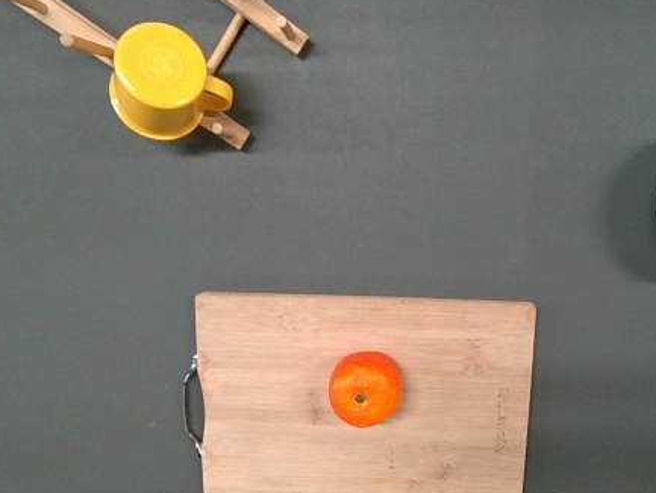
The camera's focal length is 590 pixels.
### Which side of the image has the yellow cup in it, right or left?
left

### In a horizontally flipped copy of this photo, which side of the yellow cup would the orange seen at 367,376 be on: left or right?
left

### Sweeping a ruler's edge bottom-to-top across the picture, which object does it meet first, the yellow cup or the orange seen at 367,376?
the orange

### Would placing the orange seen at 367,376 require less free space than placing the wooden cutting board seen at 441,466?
yes

